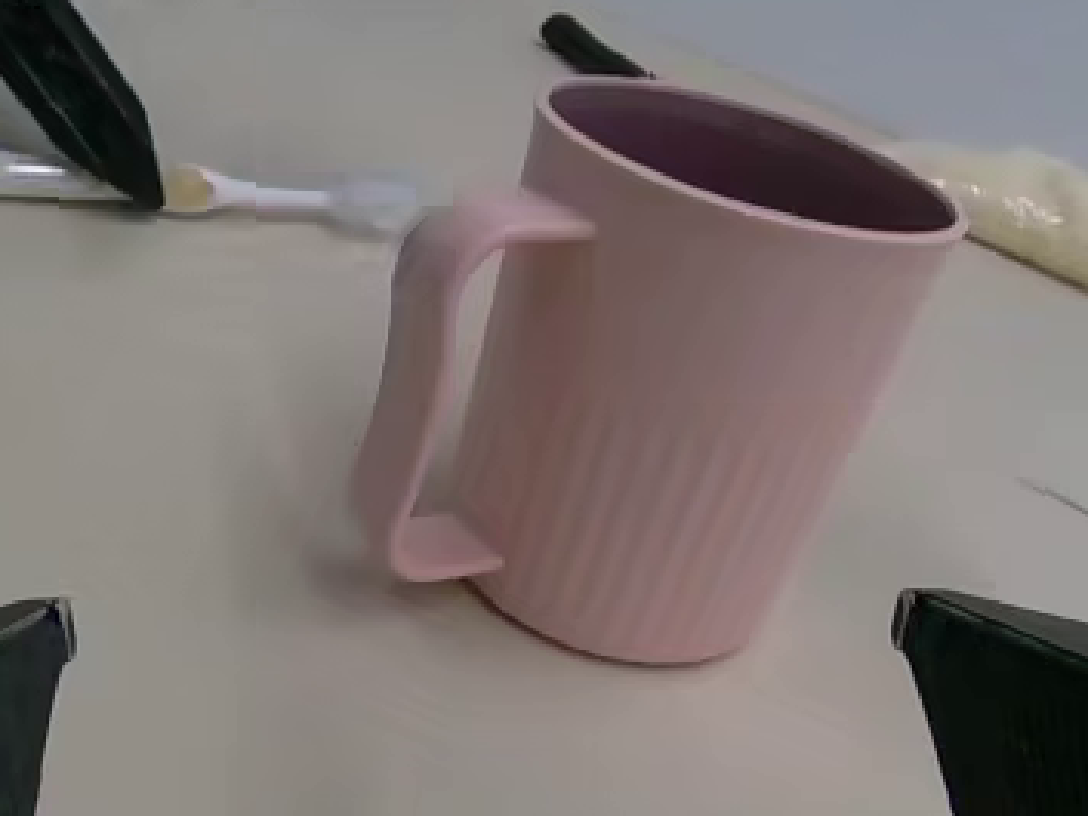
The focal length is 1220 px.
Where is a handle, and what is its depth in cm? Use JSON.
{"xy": [429, 549], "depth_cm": 23.5}
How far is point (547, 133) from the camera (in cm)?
20.5
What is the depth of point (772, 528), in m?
0.229
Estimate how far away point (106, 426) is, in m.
0.274
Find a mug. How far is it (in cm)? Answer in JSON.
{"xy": [716, 272], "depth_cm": 19.4}
